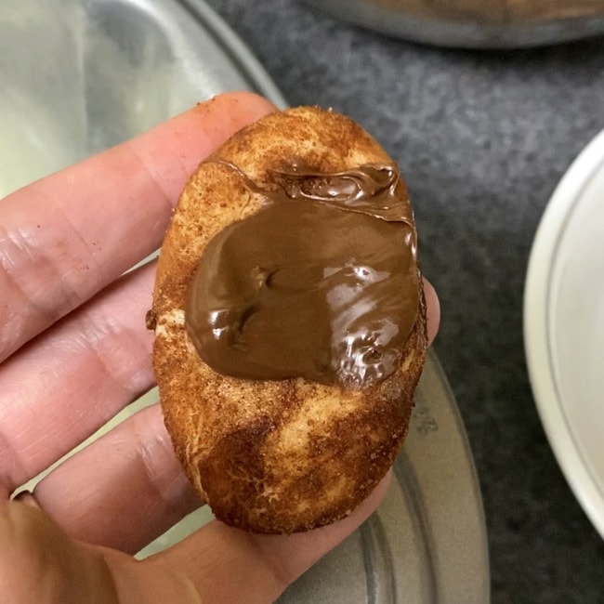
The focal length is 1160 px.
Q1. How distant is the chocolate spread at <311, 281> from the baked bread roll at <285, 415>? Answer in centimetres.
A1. 2.3 cm

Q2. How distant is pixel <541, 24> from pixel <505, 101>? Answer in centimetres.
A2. 4.4 cm

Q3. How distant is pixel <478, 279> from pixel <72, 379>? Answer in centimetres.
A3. 10.1 cm

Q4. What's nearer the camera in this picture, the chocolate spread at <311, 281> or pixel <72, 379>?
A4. the chocolate spread at <311, 281>

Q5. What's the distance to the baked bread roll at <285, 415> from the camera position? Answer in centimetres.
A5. 19.7 cm

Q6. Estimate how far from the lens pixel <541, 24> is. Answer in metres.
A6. 0.250 m

